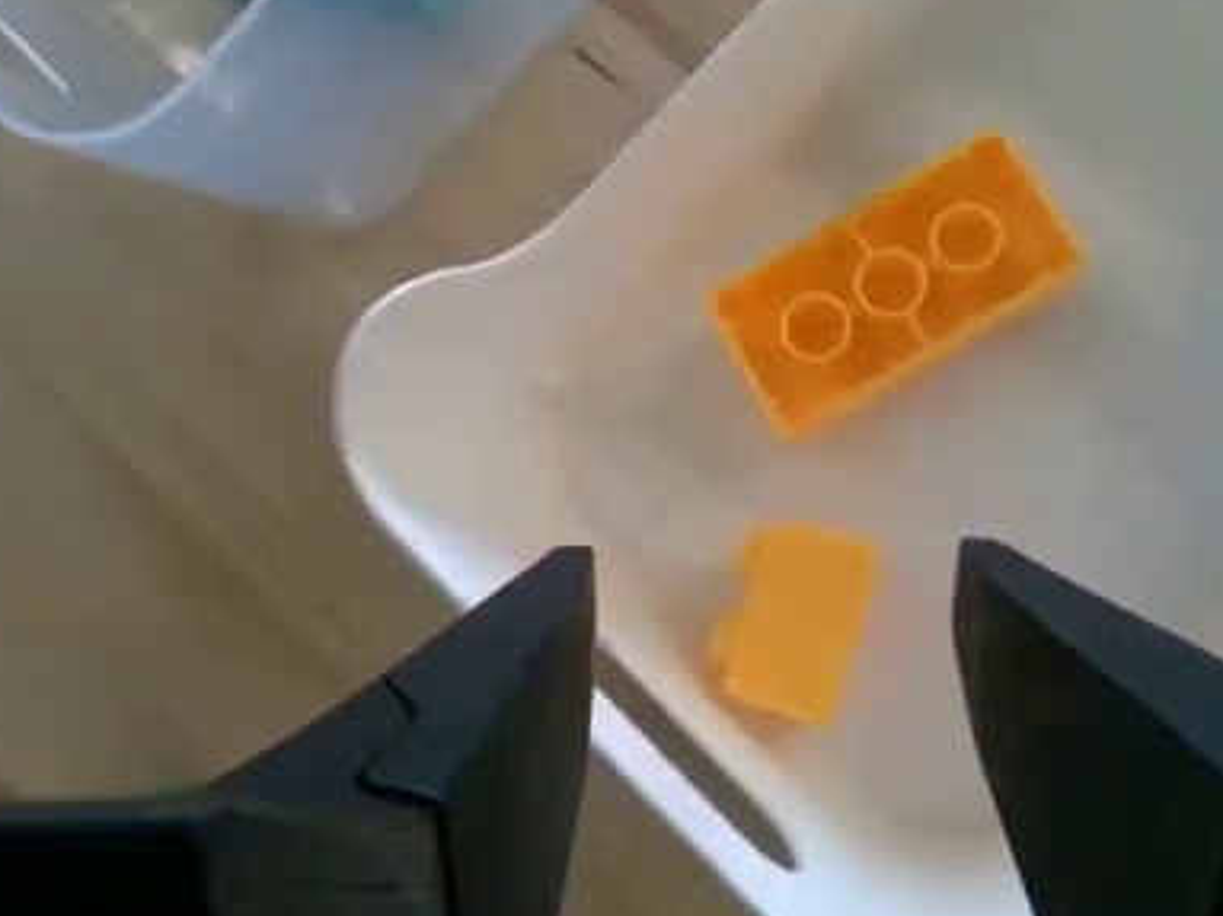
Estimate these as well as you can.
object width the yellow-orange block seen at (946, 256) (metres): 0.032
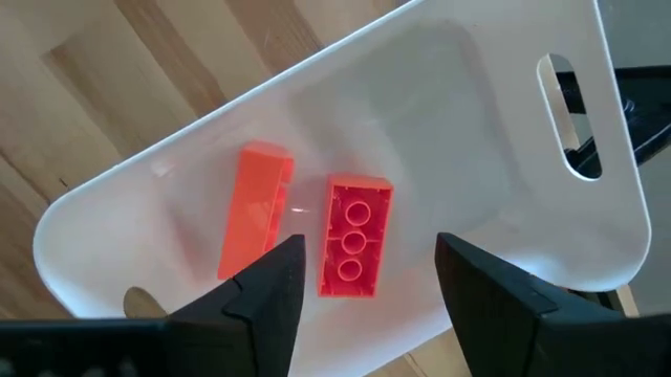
object width the red block seen at (360, 193) (metres): 0.031
